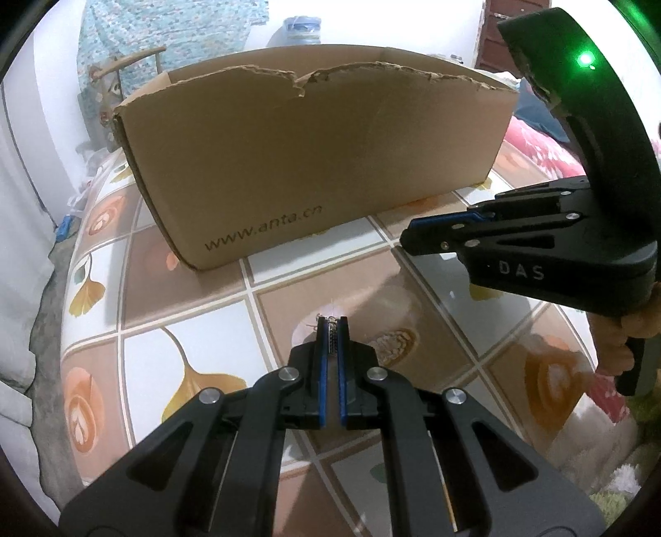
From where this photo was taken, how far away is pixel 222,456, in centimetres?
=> About 5.3 centimetres from the camera.
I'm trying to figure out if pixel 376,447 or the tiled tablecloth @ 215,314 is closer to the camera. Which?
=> It's pixel 376,447.
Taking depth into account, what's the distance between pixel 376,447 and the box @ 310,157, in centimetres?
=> Around 14.7 centimetres.
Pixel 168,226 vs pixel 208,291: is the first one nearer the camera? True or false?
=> true
